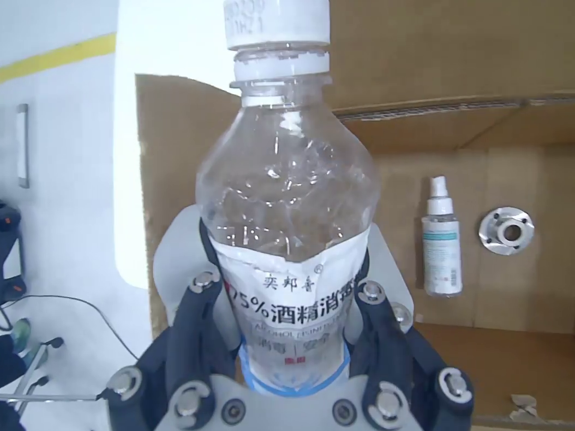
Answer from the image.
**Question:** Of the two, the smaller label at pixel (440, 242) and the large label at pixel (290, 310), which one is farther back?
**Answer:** smaller label

